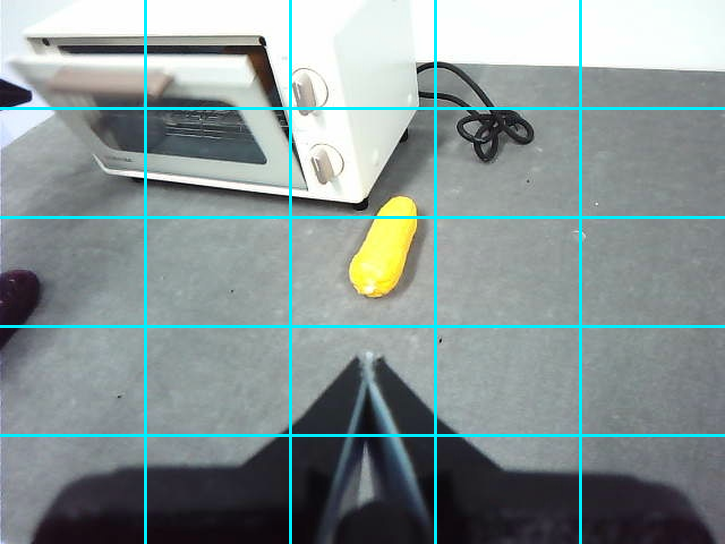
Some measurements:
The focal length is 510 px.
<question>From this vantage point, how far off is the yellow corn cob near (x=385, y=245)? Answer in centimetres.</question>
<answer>approx. 46.6 centimetres</answer>
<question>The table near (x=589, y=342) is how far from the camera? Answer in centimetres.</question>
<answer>approx. 40.6 centimetres</answer>
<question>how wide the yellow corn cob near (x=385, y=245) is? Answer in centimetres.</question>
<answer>approx. 4.4 centimetres</answer>
